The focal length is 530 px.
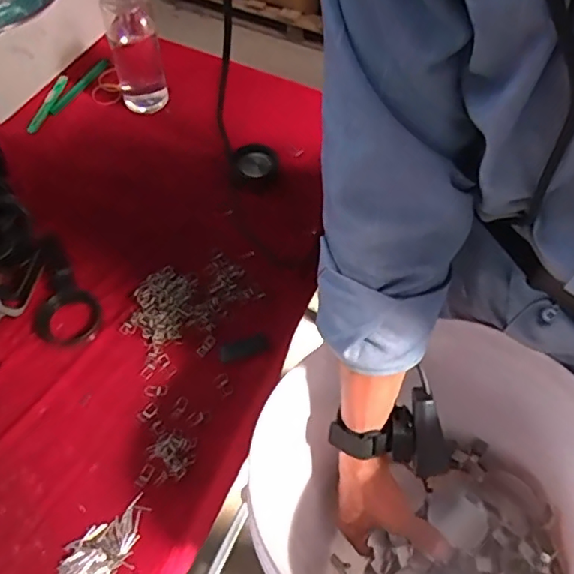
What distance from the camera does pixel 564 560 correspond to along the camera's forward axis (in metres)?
0.478

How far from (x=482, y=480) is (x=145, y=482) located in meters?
0.341

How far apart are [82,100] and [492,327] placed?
0.662m

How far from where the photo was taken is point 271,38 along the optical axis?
5.730 ft

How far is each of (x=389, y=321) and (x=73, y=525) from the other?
379 mm

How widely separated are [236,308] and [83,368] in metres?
0.190

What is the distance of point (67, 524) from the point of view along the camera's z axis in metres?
0.521

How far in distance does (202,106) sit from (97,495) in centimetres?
58.5

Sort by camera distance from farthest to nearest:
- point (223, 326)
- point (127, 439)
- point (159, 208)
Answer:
point (159, 208) > point (223, 326) > point (127, 439)

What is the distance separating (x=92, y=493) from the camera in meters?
0.536

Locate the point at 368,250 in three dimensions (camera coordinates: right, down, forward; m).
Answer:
(0.053, -0.024, 0.349)

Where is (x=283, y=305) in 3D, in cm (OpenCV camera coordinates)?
(-0.5, 2.2, 63.9)

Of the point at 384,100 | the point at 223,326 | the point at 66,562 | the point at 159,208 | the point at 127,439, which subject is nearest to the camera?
the point at 384,100

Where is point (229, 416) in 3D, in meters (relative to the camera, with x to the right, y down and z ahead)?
(-0.063, 0.141, 0.583)

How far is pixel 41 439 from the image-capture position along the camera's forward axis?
1.876 feet

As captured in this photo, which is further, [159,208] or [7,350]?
[159,208]

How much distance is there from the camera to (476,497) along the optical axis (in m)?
0.542

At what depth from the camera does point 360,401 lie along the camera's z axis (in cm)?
43.9

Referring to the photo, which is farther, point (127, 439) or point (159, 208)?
point (159, 208)

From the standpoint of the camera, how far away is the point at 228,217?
0.711m

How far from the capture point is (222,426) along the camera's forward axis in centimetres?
57.7

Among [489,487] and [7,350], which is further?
[7,350]

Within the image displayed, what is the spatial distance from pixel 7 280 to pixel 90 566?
0.318 meters
